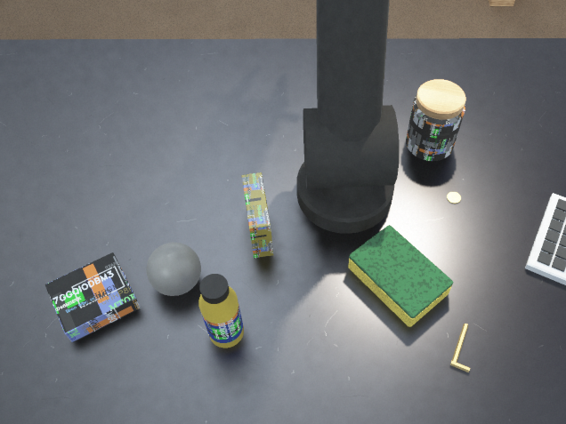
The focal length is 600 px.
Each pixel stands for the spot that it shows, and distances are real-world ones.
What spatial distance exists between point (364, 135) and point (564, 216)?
313 millimetres

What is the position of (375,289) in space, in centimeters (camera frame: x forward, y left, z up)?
(74.7, -11.7, -9.7)

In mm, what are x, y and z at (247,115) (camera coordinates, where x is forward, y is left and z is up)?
(944, 55, 153)

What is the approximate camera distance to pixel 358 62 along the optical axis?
0.651 metres

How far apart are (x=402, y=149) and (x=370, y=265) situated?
228 millimetres

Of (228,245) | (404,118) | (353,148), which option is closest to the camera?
(353,148)

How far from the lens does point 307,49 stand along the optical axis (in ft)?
3.370

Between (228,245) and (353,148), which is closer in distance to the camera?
(353,148)

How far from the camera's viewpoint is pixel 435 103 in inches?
31.59

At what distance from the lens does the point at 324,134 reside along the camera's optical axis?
715 mm

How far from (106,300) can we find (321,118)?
0.342 meters

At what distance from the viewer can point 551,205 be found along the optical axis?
0.810 m

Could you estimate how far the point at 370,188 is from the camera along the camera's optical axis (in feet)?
2.611

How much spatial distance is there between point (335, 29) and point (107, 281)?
16.13 inches

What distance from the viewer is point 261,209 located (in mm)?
750

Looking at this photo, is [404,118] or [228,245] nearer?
[228,245]

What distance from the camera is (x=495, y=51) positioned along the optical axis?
3.318ft

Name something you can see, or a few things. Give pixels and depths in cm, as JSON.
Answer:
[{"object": "sponge", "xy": [400, 275], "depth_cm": 73.8}, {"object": "bottle", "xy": [221, 311], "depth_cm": 65.3}, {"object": "box", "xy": [257, 215], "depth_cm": 74.5}, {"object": "jar", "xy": [435, 120], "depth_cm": 80.7}]
